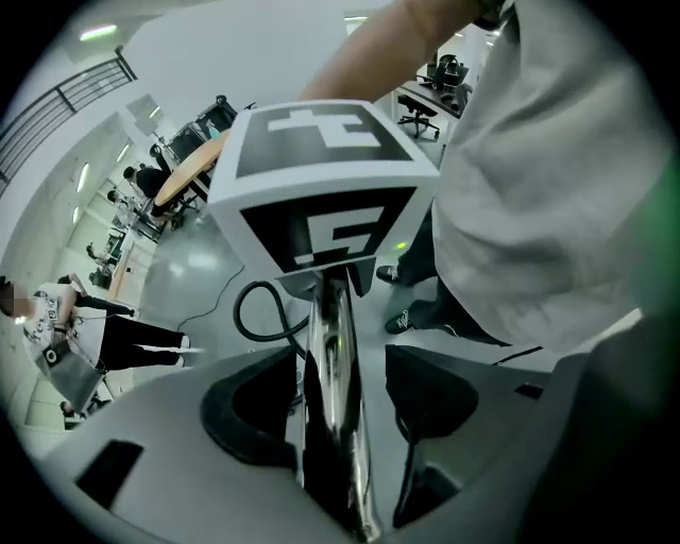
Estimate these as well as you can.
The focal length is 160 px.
Tell me by how much point 408,126 is farther from the camera than point 474,354.
Answer:
My estimate is 1.121 m.
Depth estimate for point 369,356, please.
Answer:
Looks like 0.895 m.
Compute the depth of point 208,295 in camera coordinates.
Answer:
The camera is 1.282 m from point 208,295.
Roughly how far is point 474,354 from point 369,356 in the actual scene?
Answer:
Close to 0.676 m.
Tell me how far it is between point 408,126 and point 269,322.
Answer:
About 3.116 m, straight-line.
What depth does the camera see point 401,126 at?
Answer:
The depth is 1.909 m.
